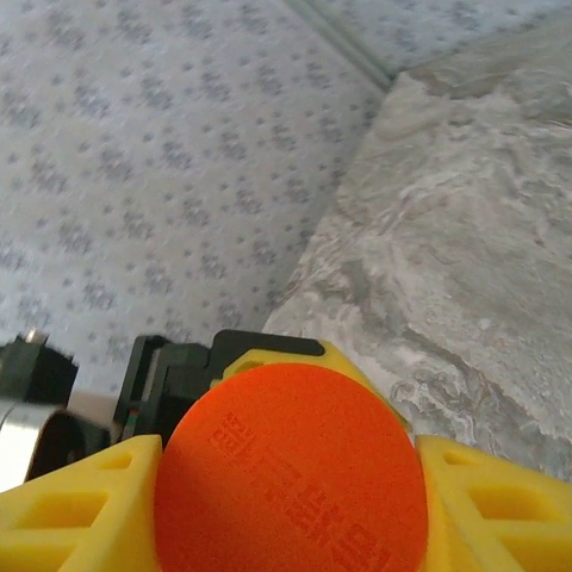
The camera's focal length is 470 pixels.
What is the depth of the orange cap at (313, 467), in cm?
7.7
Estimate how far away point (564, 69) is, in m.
0.457
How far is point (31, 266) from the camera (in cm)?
62.5
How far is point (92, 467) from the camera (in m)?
0.077
